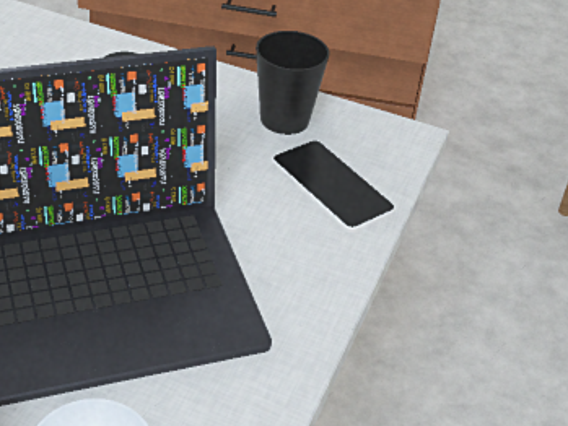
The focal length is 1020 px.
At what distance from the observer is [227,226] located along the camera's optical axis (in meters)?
1.134

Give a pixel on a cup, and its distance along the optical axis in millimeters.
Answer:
(288, 86), 1212 millimeters

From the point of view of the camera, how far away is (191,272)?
1.057 metres

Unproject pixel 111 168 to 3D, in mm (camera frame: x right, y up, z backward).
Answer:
(-182, 47, -1067)

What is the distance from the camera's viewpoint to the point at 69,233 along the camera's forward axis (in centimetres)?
108.5

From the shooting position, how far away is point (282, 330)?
1025mm

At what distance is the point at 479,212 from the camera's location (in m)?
2.205

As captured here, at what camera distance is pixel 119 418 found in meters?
0.910

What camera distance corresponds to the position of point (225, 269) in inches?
41.98

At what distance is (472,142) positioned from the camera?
2396 millimetres

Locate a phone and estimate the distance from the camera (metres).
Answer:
(334, 186), 1.191 metres

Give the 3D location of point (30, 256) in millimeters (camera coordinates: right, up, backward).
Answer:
(-263, -45, -1053)

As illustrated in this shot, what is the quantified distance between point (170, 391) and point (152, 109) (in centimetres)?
28.9
